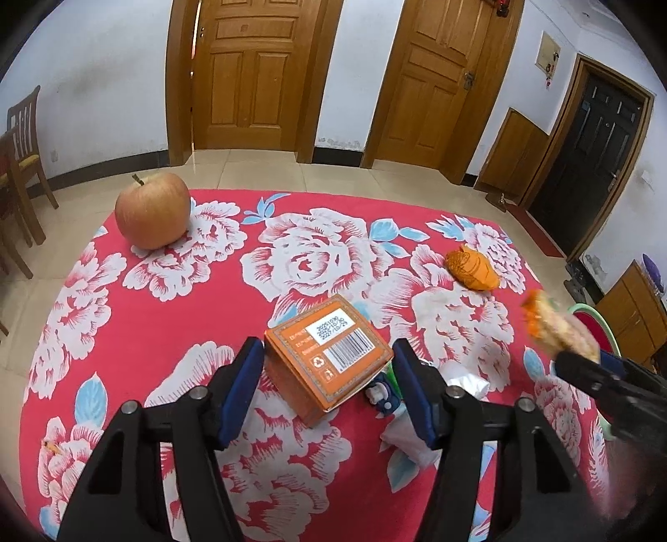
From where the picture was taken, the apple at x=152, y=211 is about 159 mm away.
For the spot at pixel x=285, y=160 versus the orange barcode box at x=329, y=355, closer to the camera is the orange barcode box at x=329, y=355.
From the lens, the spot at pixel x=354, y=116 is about 1432 mm away.
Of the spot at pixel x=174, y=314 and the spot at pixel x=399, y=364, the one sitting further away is the spot at pixel x=174, y=314.
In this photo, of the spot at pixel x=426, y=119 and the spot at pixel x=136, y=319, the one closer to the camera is the spot at pixel x=136, y=319.
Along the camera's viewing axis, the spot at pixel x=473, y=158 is 1810 mm out.
